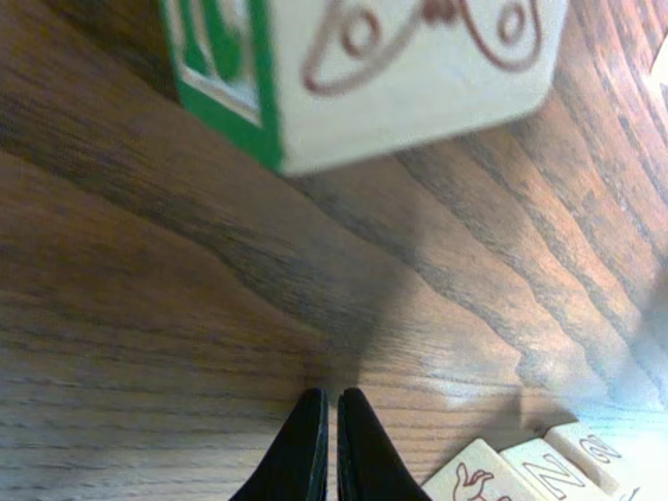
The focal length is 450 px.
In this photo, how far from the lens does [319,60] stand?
3.2 cm

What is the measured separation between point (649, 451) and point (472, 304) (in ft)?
1.027

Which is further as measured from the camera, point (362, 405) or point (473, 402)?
point (473, 402)

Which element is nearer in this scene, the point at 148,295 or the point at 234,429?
the point at 148,295

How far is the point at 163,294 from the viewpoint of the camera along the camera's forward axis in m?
0.067

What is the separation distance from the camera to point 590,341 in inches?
6.57

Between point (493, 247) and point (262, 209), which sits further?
point (493, 247)

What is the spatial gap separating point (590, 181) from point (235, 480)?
0.369ft

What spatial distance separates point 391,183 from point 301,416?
4.4 centimetres

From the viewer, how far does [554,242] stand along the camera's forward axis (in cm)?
12.1

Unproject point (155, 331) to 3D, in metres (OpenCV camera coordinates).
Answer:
(-0.028, 0.013, 0.069)

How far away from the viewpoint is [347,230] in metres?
0.081

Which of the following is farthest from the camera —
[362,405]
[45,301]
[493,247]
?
[493,247]

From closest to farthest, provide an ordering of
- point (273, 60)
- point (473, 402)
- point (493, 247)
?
point (273, 60), point (493, 247), point (473, 402)

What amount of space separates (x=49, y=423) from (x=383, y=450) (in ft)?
0.164

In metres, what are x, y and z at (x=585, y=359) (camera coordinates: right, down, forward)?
(0.096, 0.042, 0.172)

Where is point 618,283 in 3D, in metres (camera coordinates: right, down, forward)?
(0.099, 0.011, 0.157)

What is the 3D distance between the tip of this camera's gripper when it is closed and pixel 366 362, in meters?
0.014

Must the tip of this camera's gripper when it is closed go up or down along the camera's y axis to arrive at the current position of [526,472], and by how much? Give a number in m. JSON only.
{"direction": "down", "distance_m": 0.040}

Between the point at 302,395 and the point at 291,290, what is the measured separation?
0.075 ft

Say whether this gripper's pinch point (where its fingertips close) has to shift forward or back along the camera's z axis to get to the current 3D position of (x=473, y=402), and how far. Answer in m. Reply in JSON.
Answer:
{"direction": "forward", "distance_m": 0.043}

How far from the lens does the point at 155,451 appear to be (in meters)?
0.080

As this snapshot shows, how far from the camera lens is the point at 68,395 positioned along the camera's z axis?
0.066 metres

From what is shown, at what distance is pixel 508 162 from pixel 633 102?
44 millimetres

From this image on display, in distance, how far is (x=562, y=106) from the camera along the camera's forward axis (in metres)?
0.098

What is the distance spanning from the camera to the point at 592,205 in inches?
4.86

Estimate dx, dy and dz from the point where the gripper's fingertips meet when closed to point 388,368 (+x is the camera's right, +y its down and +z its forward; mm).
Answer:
(15, -6, 11)
